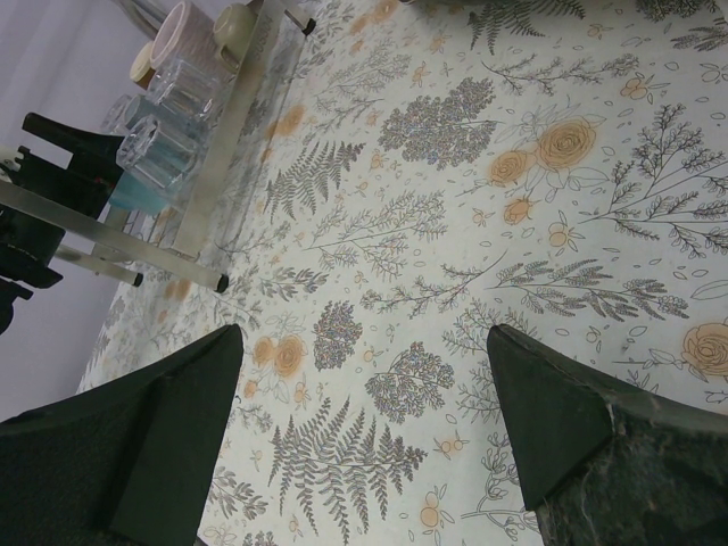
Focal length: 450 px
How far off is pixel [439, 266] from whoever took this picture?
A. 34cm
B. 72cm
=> A
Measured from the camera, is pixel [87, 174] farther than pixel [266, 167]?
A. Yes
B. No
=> B
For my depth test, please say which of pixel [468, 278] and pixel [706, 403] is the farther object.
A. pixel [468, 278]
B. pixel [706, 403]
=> A
